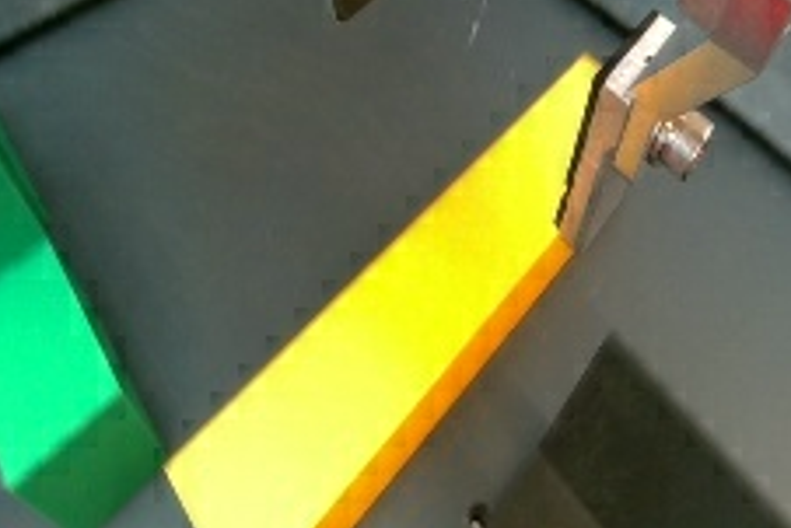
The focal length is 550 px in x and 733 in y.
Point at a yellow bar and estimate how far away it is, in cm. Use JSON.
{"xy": [278, 480], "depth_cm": 15.1}
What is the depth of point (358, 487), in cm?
16.0
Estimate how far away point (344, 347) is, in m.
0.170
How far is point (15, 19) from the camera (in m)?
0.267
